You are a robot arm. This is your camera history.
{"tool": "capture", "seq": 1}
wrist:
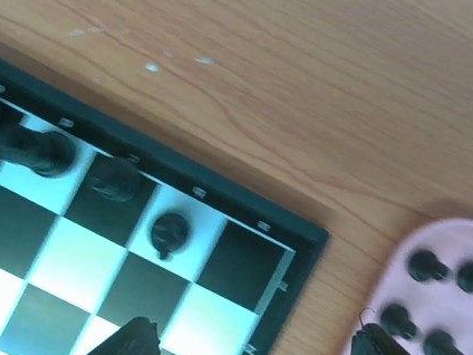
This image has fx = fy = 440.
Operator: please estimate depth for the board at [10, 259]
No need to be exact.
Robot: Around 7 inches.
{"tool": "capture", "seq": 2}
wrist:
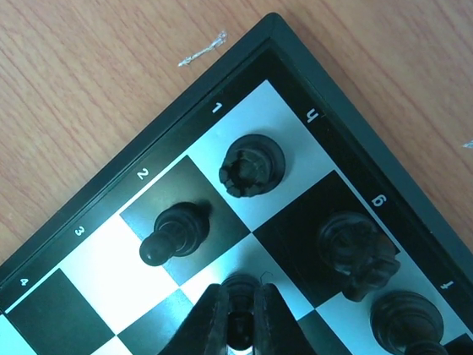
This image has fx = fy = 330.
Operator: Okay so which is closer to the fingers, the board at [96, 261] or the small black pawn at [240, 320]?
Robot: The small black pawn.
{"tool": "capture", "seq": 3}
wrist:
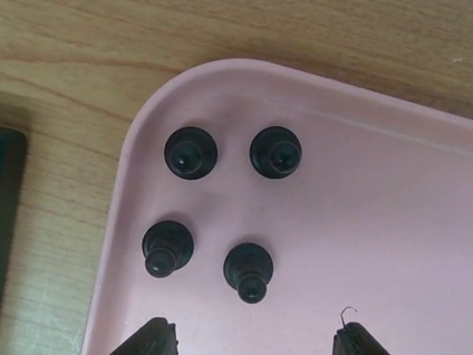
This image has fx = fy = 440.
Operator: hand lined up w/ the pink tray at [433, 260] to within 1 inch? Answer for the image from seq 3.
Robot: No.
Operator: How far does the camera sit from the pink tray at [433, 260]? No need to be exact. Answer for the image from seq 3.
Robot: Around 6 inches.
